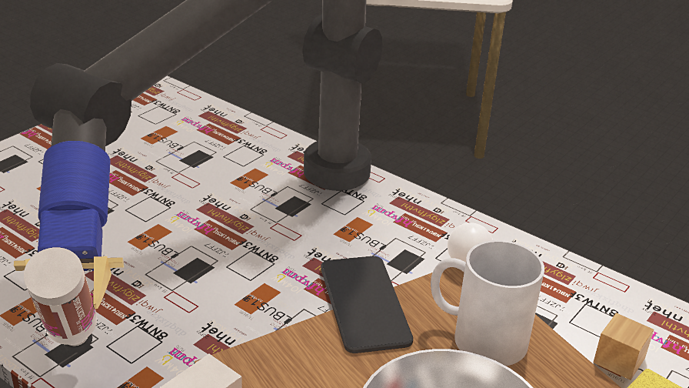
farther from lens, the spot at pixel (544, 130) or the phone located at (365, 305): spot at pixel (544, 130)
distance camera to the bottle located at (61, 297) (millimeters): 787
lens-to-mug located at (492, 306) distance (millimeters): 926
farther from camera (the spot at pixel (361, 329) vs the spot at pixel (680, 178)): spot at pixel (680, 178)
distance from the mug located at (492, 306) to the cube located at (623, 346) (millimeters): 151
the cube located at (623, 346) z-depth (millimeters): 950
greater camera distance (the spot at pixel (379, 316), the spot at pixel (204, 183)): spot at pixel (204, 183)
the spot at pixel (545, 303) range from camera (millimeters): 1065
